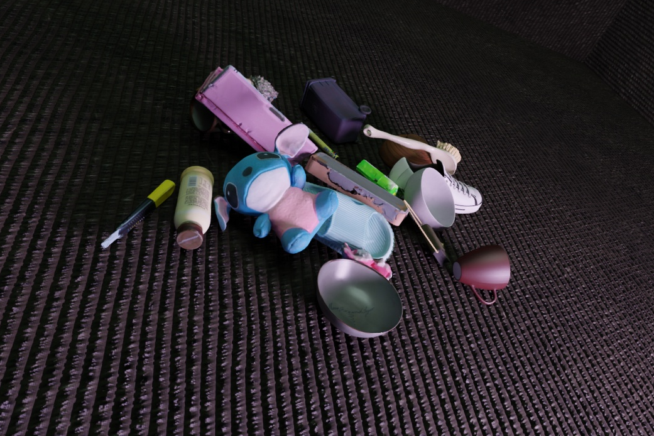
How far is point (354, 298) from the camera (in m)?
0.876
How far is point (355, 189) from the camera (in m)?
1.120
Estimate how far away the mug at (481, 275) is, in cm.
111.1
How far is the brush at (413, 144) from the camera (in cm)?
131.6
